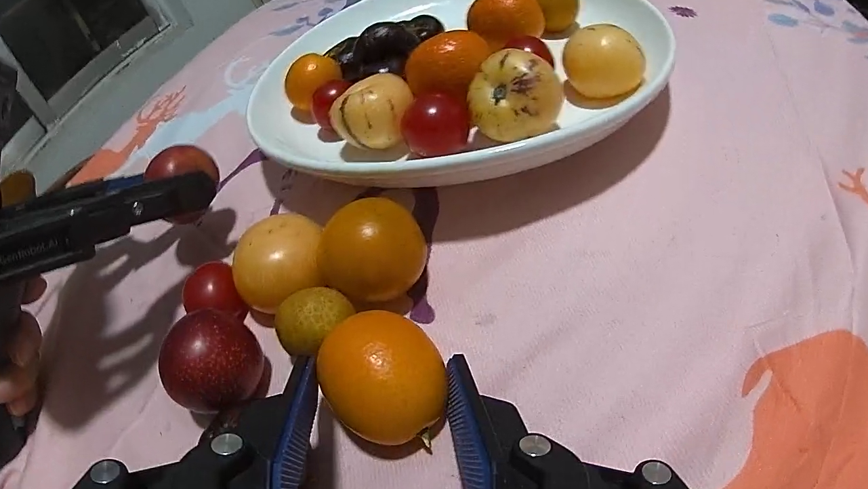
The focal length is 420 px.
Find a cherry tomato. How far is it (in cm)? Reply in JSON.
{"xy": [434, 121], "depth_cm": 16.6}
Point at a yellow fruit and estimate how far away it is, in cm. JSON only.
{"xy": [378, 366], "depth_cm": 10.7}
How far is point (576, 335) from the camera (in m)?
0.122
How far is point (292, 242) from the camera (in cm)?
15.8
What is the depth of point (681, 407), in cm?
9.3
